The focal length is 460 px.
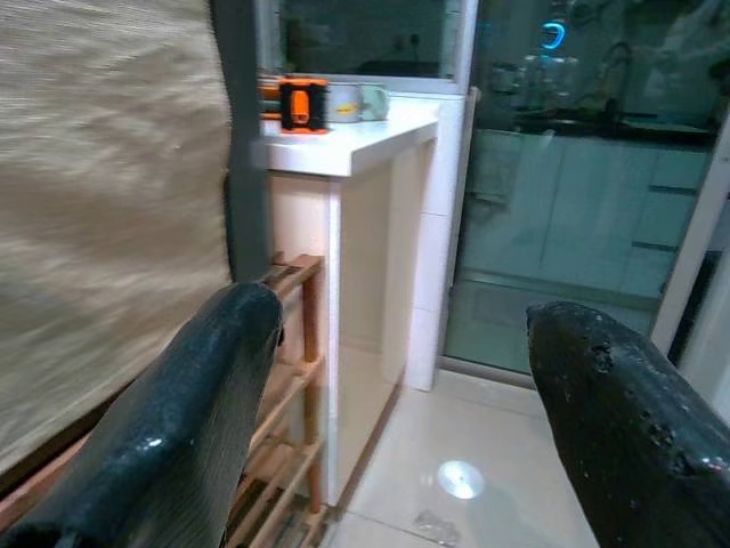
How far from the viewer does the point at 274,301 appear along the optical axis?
3.87 inches

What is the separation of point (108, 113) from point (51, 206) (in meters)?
0.074

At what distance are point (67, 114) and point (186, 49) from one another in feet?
0.397

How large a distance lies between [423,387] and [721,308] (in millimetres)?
740

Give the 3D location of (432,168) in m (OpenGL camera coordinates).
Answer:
(0.158, 0.228, -1.076)

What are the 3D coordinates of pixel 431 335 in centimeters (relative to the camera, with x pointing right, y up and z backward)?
(18.1, -18.5, -125.3)

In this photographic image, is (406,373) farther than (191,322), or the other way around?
(406,373)

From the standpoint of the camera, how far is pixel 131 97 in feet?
1.083

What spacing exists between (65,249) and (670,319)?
1.292 m

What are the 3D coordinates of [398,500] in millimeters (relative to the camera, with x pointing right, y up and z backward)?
(73, -504, -993)

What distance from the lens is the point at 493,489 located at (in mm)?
1027

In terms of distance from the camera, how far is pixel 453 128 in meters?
1.041

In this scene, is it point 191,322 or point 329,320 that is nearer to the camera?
point 191,322

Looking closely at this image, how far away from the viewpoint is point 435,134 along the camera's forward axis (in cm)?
102.2

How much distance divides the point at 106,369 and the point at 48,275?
0.090 metres

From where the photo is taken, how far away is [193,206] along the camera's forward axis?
0.413 m

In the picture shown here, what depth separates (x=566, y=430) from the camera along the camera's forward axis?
0.275 ft

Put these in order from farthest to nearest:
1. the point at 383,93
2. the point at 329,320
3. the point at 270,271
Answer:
the point at 383,93, the point at 329,320, the point at 270,271

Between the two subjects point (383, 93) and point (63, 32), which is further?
point (383, 93)

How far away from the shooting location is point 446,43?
1036 millimetres

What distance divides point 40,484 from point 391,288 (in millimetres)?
736

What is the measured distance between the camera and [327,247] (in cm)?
69.9

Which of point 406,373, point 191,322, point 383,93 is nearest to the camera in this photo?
point 191,322
